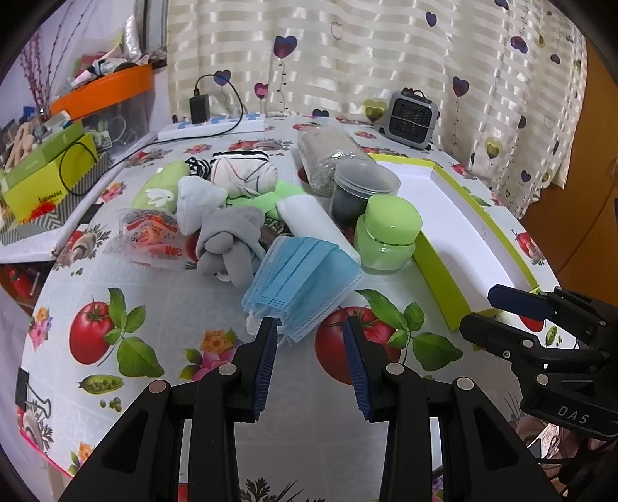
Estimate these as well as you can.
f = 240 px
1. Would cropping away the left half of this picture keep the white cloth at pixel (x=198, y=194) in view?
no
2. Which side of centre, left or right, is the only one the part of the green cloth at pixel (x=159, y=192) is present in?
left
